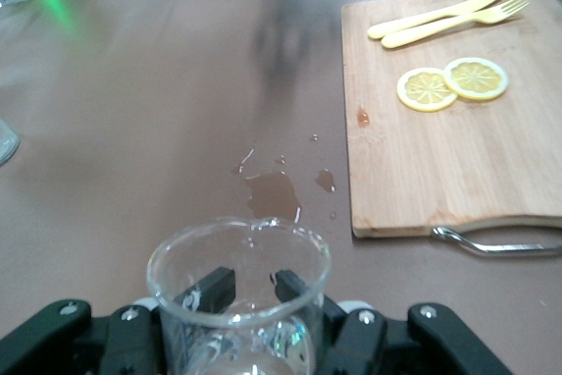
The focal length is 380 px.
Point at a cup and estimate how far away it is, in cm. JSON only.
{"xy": [234, 319], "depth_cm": 9.5}
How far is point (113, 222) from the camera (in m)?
0.385
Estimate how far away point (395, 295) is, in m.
0.279
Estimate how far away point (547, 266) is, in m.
0.268
